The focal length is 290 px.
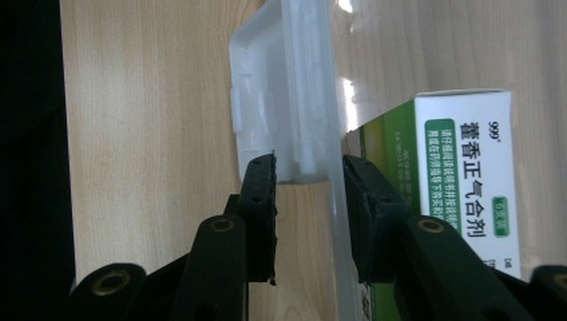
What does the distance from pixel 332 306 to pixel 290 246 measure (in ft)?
0.146

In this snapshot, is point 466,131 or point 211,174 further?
point 211,174

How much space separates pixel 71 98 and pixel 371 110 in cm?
18.7

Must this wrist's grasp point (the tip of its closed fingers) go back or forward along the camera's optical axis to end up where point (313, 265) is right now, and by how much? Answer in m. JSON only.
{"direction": "forward", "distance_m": 0.065}

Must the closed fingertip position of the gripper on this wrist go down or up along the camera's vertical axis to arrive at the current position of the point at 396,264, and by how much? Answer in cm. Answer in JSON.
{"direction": "down", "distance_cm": 1.9}

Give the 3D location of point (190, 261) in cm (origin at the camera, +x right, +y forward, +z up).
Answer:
(-1.8, 5.8, -2.0)

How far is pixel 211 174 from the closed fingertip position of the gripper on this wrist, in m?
0.085

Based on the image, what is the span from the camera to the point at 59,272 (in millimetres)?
243

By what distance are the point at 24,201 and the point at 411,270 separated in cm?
29.5

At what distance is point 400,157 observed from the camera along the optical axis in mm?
86

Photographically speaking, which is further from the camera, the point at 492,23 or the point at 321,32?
the point at 492,23

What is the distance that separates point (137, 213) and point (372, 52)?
0.177 meters

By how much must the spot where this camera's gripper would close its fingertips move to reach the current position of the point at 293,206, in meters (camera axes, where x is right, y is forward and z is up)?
(-0.002, 0.066, -0.022)

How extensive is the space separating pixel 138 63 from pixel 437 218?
0.606 feet

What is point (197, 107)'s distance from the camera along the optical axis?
0.181 meters

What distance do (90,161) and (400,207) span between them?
0.185 metres

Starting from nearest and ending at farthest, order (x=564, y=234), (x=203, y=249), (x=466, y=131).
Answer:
1. (x=203, y=249)
2. (x=466, y=131)
3. (x=564, y=234)

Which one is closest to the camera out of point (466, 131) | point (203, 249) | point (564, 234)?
point (203, 249)

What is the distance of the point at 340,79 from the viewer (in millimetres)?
180

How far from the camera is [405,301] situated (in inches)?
2.53

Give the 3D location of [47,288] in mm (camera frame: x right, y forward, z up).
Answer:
(-198, 242, -108)

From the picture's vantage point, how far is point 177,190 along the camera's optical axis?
179mm

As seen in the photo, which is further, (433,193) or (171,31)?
(171,31)

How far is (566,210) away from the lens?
174mm

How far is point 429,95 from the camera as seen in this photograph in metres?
0.085

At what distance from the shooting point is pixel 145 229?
179mm

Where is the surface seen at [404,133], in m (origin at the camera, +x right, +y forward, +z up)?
(0.040, 0.096, 0.009)
